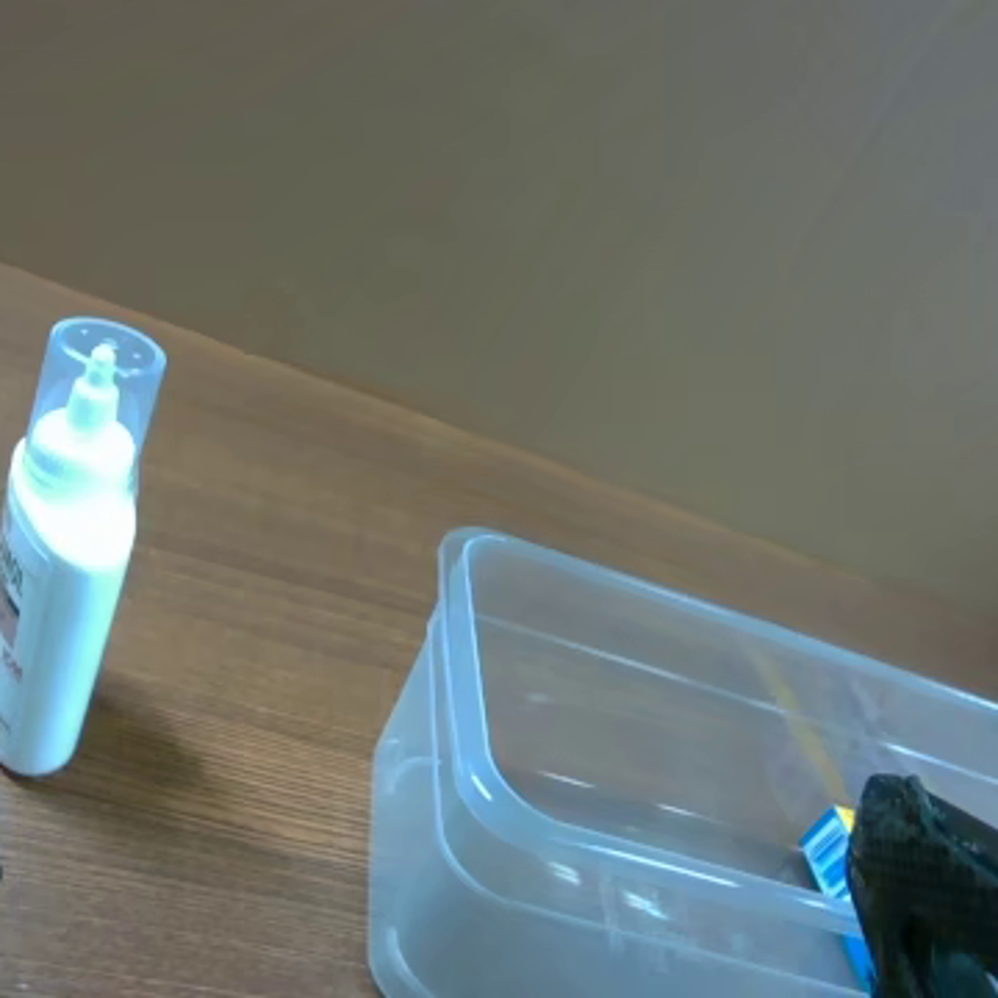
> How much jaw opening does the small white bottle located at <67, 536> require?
3.4 centimeters
